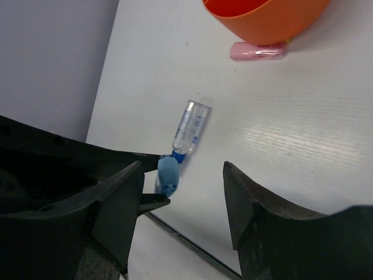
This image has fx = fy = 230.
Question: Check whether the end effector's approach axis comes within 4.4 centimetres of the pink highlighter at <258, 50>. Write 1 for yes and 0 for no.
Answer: 0

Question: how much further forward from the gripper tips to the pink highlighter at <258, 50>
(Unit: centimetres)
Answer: 21.8 centimetres along the approach axis.

